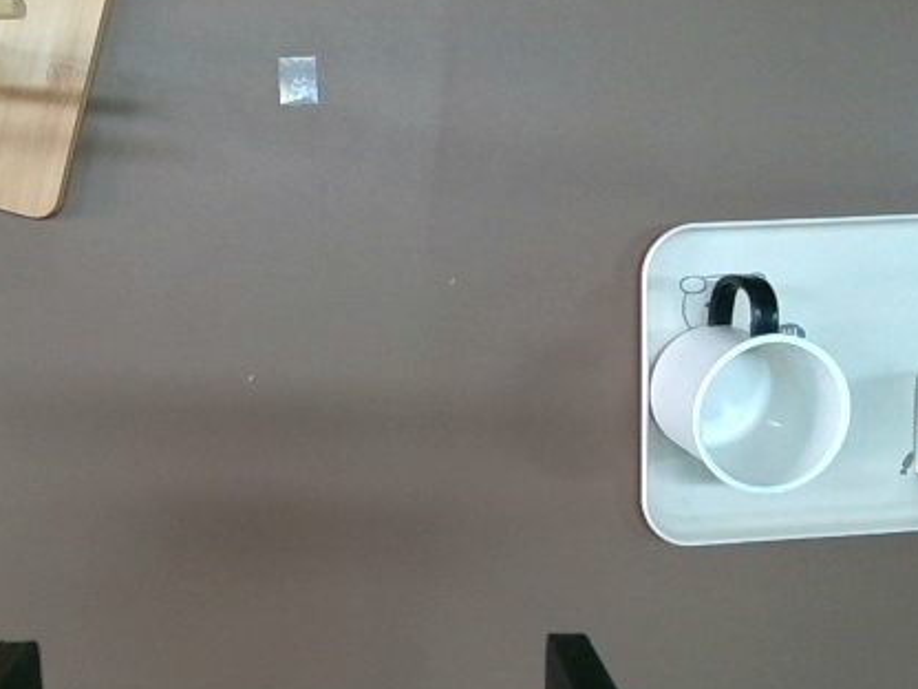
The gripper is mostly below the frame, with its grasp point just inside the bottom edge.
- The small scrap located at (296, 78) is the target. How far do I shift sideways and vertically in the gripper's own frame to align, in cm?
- Left: 2.6 cm / up: 19.0 cm
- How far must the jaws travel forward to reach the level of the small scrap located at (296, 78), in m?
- 0.392 m
